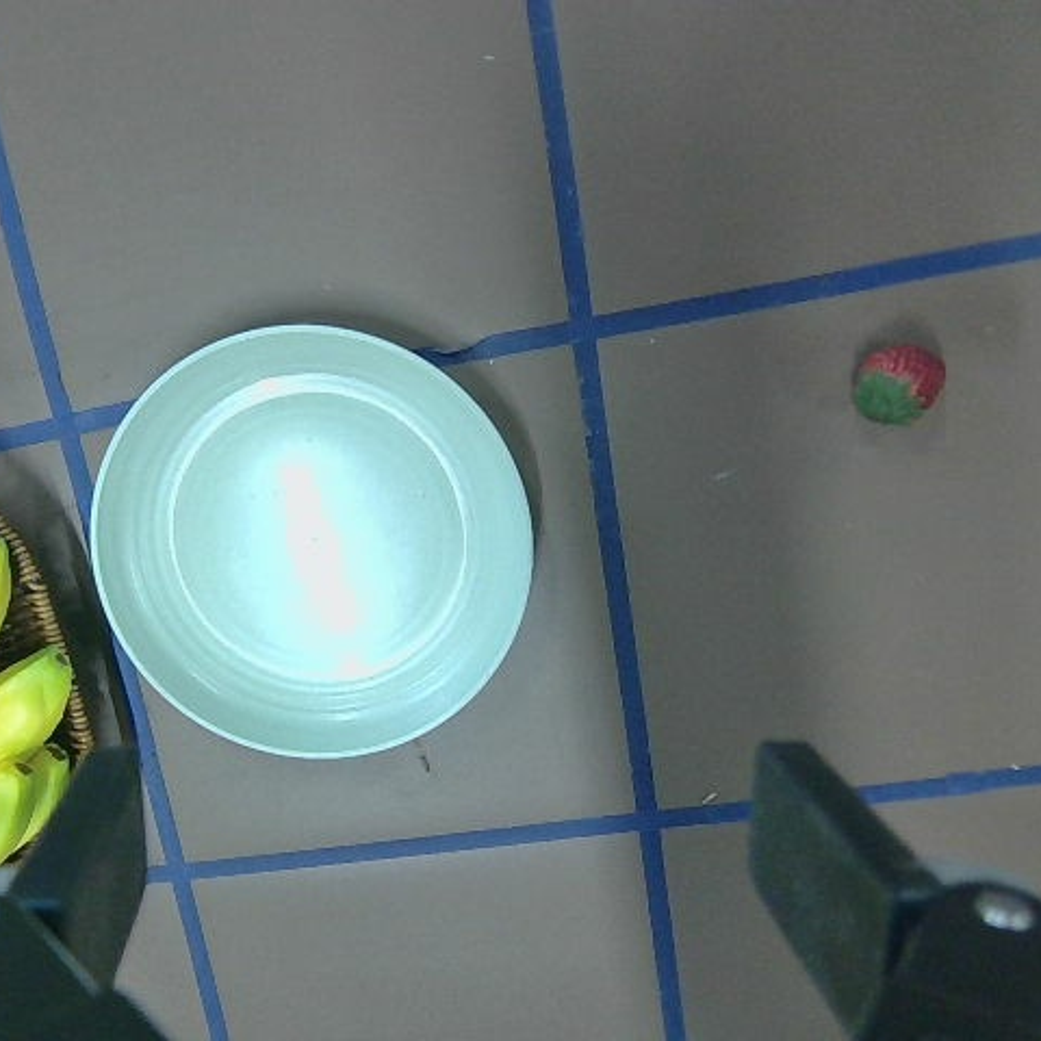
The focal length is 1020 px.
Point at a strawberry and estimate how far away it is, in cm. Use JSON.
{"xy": [898, 389], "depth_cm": 39.8}
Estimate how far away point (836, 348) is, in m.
0.425
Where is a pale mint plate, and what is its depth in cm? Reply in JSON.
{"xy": [315, 543], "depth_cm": 46.2}
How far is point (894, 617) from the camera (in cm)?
45.1
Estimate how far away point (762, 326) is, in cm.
42.6
